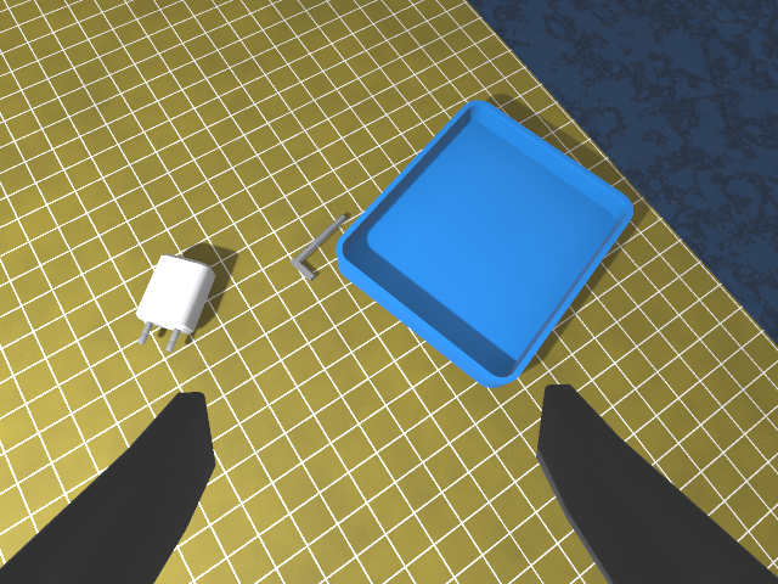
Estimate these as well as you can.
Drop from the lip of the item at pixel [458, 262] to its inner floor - 0.020 metres
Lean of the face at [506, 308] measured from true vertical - 90°
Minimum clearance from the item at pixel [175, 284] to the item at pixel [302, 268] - 0.052 metres
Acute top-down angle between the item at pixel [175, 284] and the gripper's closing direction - 74°
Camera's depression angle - 72°
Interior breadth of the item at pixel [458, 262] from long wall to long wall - 0.143 metres
